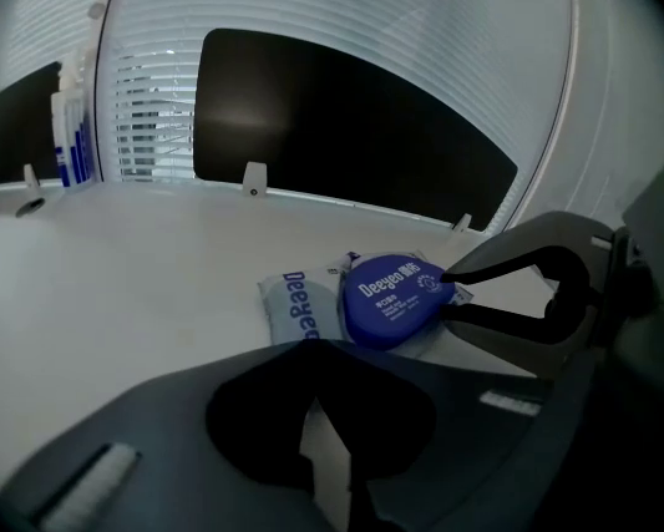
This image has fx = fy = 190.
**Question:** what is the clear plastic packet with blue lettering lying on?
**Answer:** it's lying on the white table.

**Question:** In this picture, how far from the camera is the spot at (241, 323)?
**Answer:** 13.3 centimeters.

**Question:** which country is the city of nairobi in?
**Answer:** nairobi is in kenya.

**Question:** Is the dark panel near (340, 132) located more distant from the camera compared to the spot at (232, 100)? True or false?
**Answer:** True.

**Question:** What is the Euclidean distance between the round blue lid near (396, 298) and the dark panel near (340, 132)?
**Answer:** 27.0 centimeters.

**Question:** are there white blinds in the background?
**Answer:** yes, there are white blinds behind the table.

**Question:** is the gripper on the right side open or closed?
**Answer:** open, at least partly

